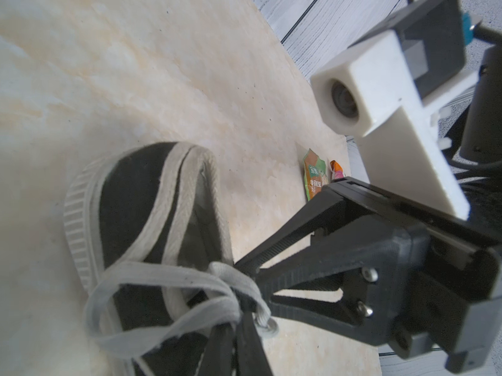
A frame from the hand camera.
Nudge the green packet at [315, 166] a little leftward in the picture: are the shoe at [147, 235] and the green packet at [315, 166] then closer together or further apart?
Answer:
closer together
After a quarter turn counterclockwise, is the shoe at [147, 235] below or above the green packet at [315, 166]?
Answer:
below
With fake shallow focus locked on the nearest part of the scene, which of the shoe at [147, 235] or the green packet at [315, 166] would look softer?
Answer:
the green packet
